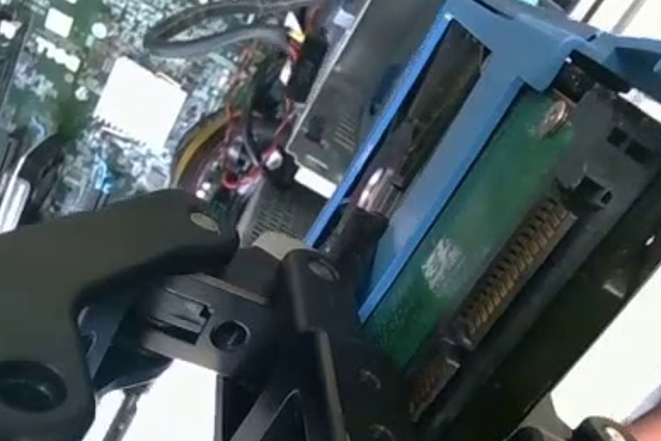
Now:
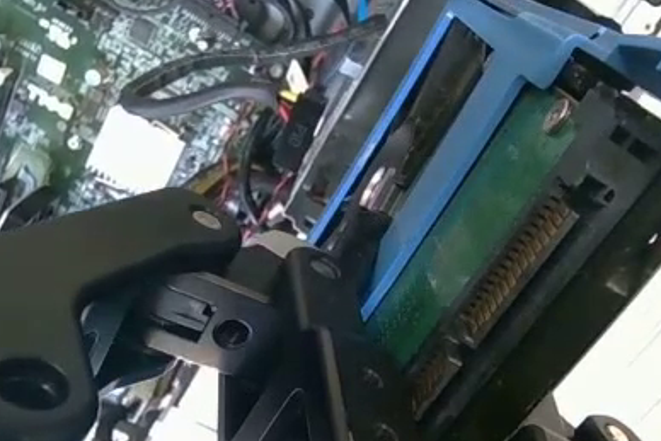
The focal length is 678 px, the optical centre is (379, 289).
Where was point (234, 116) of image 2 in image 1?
[232, 68]
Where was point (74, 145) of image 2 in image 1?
[81, 96]
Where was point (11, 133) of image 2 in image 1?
[20, 85]
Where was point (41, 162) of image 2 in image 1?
[50, 112]
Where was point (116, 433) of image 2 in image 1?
hidden
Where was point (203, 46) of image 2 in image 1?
[203, 0]
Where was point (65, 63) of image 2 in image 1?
[72, 17]
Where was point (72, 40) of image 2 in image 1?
out of view
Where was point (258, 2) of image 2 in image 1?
out of view
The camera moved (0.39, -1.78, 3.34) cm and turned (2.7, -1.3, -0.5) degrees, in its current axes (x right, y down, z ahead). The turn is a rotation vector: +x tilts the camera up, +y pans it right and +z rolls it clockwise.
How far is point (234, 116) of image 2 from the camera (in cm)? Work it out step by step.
In image 1: (232, 68)
Lens distortion: small
Without the rotation = (232, 68) rotated by (-2.7, 1.3, 0.5) degrees = (252, 103)
Shift in x = 252 - 234 = 18 px
Pixels from centre = 252 - 379 = -127 px
Depth = (focal length × move right - pixels from centre × move ahead) / shift = (678 × 0.39 - (-127) × 3.34) / 18 = (264.42 - (-424.18)) / 18 = 688.6 / 18 = 38.3 cm
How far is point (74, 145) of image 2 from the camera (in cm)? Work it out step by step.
In image 1: (81, 96)
Lens distortion: small
Without the rotation = (81, 96) rotated by (-2.7, 1.3, 0.5) degrees = (104, 129)
Shift in x = 104 - 74 = 30 px
Pixels from centre = 104 - 379 = -275 px
Depth = (focal length × move right - pixels from centre × move ahead) / shift = (678 × 0.39 - (-275) × 3.34) / 30 = (264.42 - (-918.5)) / 30 = 1182.92 / 30 = 39.4 cm
